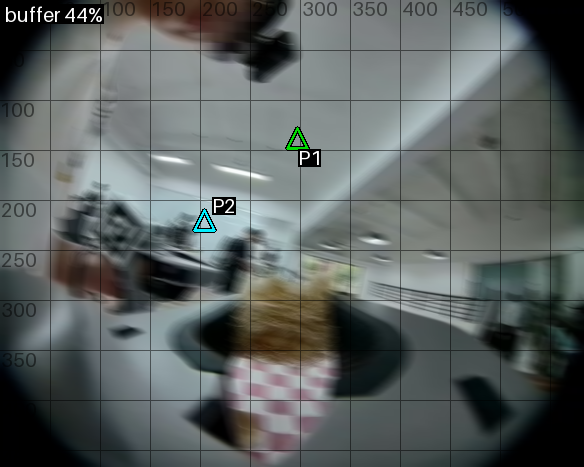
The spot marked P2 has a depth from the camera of 3.82m.
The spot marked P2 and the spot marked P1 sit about 3.43m from each other.
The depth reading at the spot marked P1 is 2.66m.
